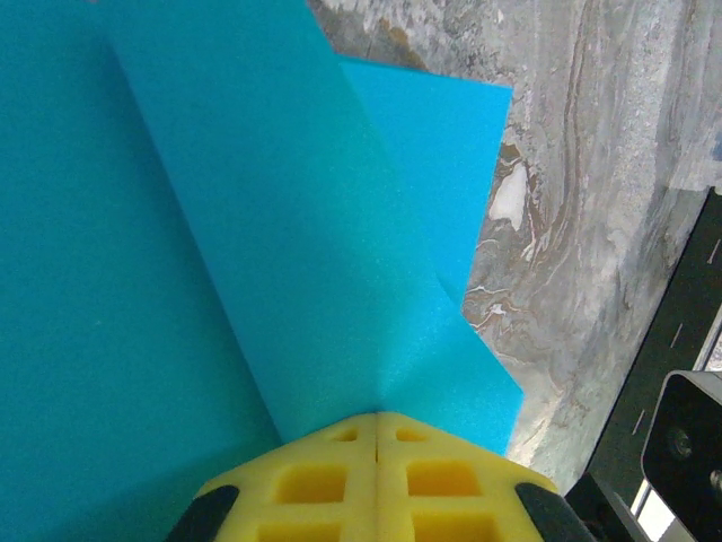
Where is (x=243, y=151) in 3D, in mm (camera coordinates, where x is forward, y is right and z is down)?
(56, -16, -15)

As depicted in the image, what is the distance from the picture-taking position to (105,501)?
0.061 m

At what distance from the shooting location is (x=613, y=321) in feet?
0.899

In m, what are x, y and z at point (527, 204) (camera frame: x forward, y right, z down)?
(0.135, 0.049, -0.020)

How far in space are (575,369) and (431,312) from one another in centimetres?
19.4

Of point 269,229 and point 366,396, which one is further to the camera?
point 366,396

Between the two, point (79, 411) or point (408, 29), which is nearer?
point (79, 411)

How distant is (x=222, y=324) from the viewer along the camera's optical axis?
65 mm

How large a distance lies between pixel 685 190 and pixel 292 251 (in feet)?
1.131

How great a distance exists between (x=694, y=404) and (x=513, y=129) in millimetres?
98

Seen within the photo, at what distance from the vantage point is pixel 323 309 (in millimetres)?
72

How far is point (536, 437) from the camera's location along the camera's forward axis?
0.759 feet

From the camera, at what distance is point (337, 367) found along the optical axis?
0.078 metres

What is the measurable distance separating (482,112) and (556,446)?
24.9 cm

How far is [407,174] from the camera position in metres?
0.080

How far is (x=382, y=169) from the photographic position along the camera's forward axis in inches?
2.79
